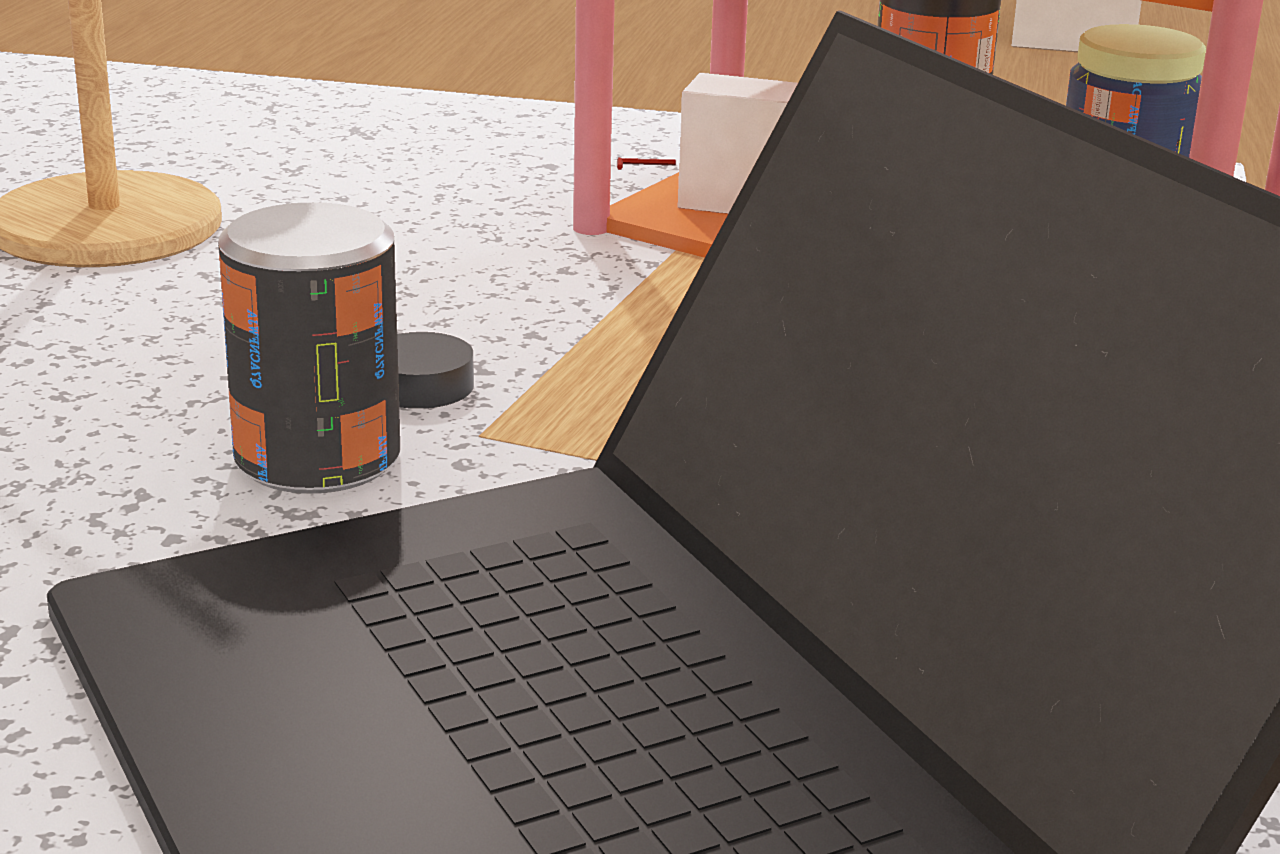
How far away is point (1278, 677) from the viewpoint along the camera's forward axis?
22.38 inches

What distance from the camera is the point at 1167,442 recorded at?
62.4cm

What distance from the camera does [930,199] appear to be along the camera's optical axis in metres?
0.742

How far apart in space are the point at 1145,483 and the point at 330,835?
0.926 feet

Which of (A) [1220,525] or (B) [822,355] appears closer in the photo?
(A) [1220,525]

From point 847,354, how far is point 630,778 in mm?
195

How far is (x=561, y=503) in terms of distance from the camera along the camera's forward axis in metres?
0.824

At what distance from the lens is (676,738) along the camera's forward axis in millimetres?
673

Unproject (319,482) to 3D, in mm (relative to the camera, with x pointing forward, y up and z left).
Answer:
(845, -24, 138)

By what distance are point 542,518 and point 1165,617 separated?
291mm

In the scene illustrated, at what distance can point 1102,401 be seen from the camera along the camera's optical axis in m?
0.649

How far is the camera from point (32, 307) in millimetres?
1028

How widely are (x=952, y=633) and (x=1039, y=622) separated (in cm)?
3.7

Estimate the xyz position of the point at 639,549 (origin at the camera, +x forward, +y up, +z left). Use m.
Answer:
(0.791, -0.049, 0.000)

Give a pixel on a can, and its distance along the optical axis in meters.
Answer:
(311,345), 0.817 meters

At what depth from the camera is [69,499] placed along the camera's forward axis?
0.841 m

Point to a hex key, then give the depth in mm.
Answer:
(644, 162), 1266 mm

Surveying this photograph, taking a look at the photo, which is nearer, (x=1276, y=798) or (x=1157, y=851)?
(x=1157, y=851)
